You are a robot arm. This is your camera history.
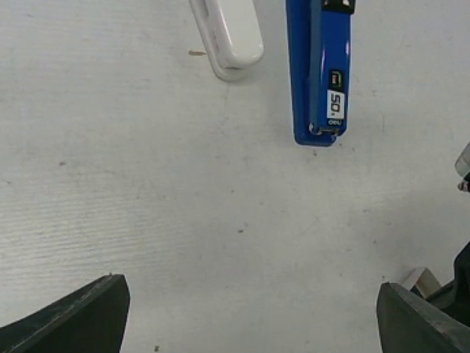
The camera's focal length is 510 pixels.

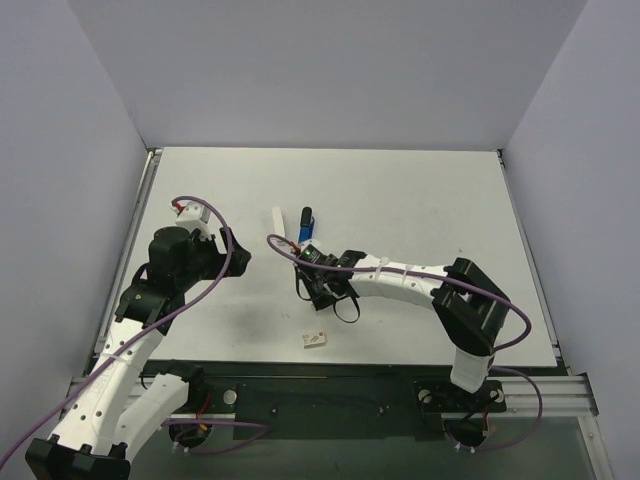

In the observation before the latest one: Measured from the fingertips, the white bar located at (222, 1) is 24.8 cm away.
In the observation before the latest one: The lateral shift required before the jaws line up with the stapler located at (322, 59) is 3.9 cm right.
